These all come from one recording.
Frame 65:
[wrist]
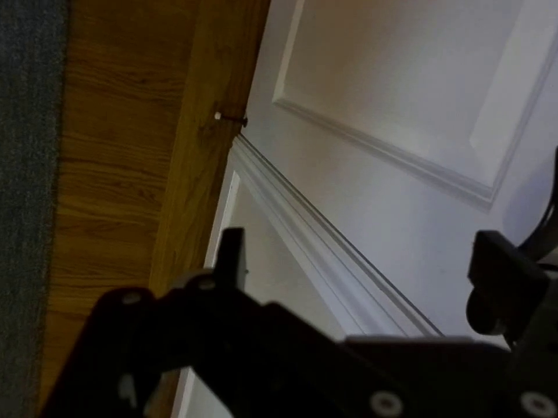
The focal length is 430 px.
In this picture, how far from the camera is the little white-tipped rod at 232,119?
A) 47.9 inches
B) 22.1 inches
A
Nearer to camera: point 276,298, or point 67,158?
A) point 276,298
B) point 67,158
A
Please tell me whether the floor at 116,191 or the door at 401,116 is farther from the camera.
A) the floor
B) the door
A
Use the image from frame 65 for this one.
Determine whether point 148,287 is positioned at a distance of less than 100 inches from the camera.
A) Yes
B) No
A
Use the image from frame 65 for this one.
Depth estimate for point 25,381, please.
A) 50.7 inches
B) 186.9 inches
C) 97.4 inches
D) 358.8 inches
A
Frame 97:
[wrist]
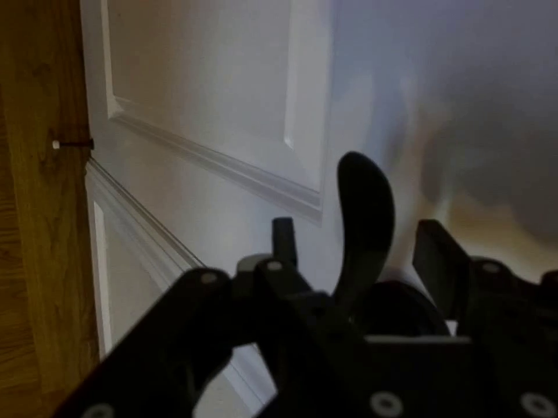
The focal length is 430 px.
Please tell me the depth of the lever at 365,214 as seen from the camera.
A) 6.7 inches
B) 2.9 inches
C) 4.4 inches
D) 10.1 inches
A
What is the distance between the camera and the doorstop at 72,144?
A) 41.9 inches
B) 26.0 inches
A
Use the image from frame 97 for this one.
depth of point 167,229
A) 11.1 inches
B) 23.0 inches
B
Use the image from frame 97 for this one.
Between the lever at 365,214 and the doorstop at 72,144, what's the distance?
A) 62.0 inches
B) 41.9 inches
B
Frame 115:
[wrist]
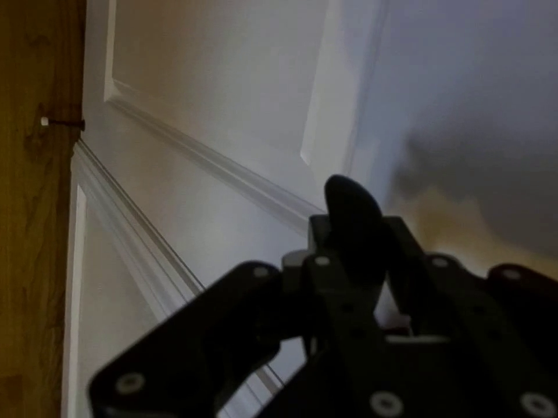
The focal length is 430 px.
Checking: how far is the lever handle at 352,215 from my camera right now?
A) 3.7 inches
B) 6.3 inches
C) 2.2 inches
B
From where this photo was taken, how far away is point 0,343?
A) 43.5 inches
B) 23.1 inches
A
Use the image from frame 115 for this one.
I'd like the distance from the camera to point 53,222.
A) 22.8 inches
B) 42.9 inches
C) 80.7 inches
B
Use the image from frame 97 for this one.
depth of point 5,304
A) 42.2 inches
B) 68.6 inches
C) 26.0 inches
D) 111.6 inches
A
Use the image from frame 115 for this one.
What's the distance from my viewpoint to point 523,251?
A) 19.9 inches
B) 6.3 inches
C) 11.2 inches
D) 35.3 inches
B
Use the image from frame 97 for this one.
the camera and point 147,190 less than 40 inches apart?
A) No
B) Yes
B
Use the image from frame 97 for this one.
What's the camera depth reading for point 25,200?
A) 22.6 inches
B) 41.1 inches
B
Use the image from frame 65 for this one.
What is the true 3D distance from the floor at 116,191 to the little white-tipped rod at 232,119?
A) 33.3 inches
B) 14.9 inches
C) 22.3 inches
B
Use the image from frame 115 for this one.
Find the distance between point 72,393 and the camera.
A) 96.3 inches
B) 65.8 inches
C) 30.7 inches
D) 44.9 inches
D
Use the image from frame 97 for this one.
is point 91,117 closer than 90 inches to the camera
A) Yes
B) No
A
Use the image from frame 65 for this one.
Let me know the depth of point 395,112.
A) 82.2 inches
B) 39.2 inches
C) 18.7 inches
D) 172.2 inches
C
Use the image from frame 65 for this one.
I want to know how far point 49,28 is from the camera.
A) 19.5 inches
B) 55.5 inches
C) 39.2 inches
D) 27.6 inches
C
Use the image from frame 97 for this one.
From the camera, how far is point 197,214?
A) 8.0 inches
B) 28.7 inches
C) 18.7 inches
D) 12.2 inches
C
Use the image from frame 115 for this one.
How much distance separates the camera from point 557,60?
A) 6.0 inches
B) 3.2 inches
A
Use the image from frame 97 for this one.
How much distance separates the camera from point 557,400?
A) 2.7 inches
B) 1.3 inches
A
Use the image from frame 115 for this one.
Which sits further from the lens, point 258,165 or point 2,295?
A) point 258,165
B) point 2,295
B
